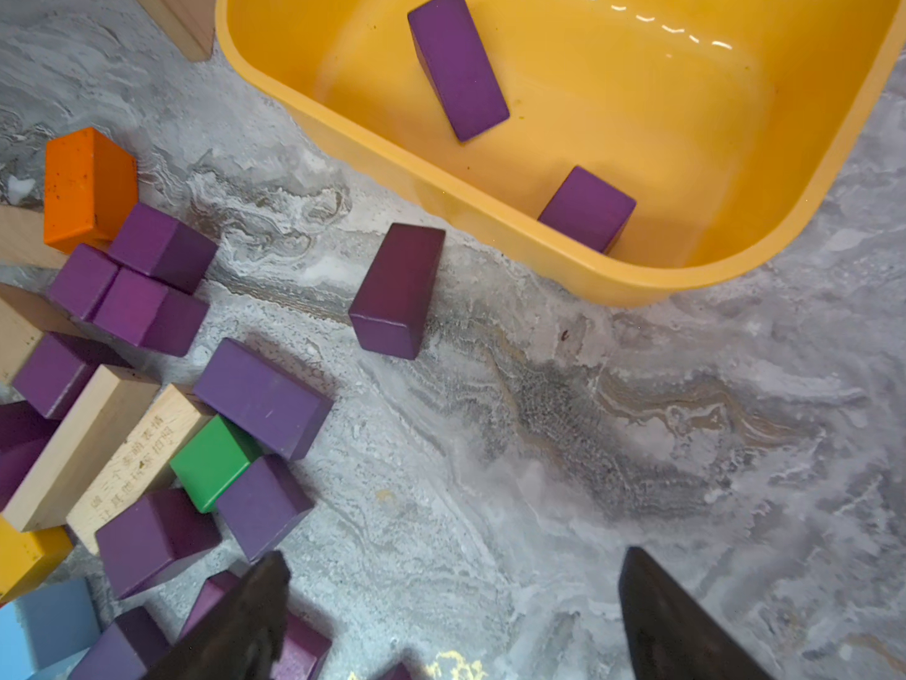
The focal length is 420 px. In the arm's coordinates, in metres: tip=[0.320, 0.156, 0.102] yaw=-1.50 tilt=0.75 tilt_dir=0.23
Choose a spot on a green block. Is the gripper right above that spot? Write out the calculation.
Green block: pixel (217, 455)
Going straight down, the gripper lands at: (479, 520)
Gap right in the image ~ -0.119 m
Gap up in the image ~ 0.024 m
Image right, in the arm's axes = (cos(yaw), sin(yaw)) = (cos(-1.50), sin(-1.50)) = (0.071, -0.997)
Image up, in the arm's axes = (-sin(yaw), cos(yaw)) = (0.997, 0.071)
Move = gap right * image right + gap up * image up = -0.119 * (0.071, -0.997) + 0.024 * (0.997, 0.071) = (0.015, 0.120) m
Goal = tip + move = (0.320, 0.156) + (0.015, 0.120) = (0.335, 0.276) m
Length of the move = sqrt(0.015**2 + 0.120**2) = 0.121 m
Lined up (within 0.02 m)? 0.121 >= 0.02, so no
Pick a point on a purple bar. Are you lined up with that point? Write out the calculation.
Purple bar: pixel (391, 305)
Going straight down, the gripper lands at: (479, 520)
Gap right in the image ~ -0.036 m
Gap up in the image ~ 0.085 m
Image right, in the arm's axes = (cos(yaw), sin(yaw)) = (cos(-1.50), sin(-1.50)) = (0.071, -0.997)
Image up, in the arm's axes = (-sin(yaw), cos(yaw)) = (0.997, 0.071)
Move = gap right * image right + gap up * image up = -0.036 * (0.071, -0.997) + 0.085 * (0.997, 0.071) = (0.082, 0.042) m
Goal = tip + move = (0.320, 0.156) + (0.082, 0.042) = (0.402, 0.198) m
Length of the move = sqrt(0.082**2 + 0.042**2) = 0.092 m
Lined up (within 0.02 m)? 0.092 >= 0.02, so no
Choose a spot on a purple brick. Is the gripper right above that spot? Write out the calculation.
Purple brick: pixel (255, 393)
Going straight down, the gripper lands at: (479, 520)
Gap right in the image ~ -0.103 m
Gap up in the image ~ 0.050 m
Image right, in the arm's axes = (cos(yaw), sin(yaw)) = (cos(-1.50), sin(-1.50)) = (0.071, -0.997)
Image up, in the arm's axes = (-sin(yaw), cos(yaw)) = (0.997, 0.071)
Move = gap right * image right + gap up * image up = -0.103 * (0.071, -0.997) + 0.050 * (0.997, 0.071) = (0.043, 0.106) m
Goal = tip + move = (0.320, 0.156) + (0.043, 0.106) = (0.363, 0.262) m
Length of the move = sqrt(0.043**2 + 0.106**2) = 0.114 m
Lined up (within 0.02 m)? 0.114 >= 0.02, so no
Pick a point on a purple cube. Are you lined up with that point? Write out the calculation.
Purple cube: pixel (448, 45)
Going straight down, the gripper lands at: (479, 520)
Gap right in the image ~ -0.010 m
Gap up in the image ~ 0.211 m
Image right, in the arm's axes = (cos(yaw), sin(yaw)) = (cos(-1.50), sin(-1.50)) = (0.071, -0.997)
Image up, in the arm's axes = (-sin(yaw), cos(yaw)) = (0.997, 0.071)
Move = gap right * image right + gap up * image up = -0.010 * (0.071, -0.997) + 0.211 * (0.997, 0.071) = (0.210, 0.025) m
Goal = tip + move = (0.320, 0.156) + (0.210, 0.025) = (0.530, 0.181) m
Length of the move = sqrt(0.210**2 + 0.025**2) = 0.211 m
Lined up (within 0.02 m)? 0.211 >= 0.02, so no
